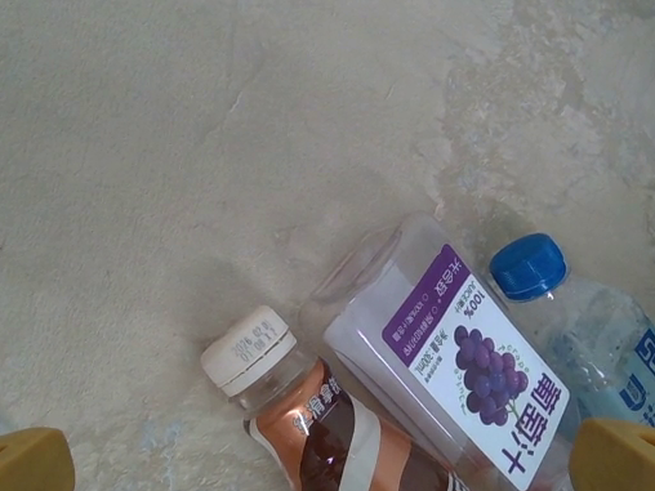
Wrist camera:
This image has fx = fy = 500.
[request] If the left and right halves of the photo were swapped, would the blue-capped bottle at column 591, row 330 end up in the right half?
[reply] no
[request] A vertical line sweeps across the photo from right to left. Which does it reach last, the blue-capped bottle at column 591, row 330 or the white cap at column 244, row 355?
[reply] the white cap
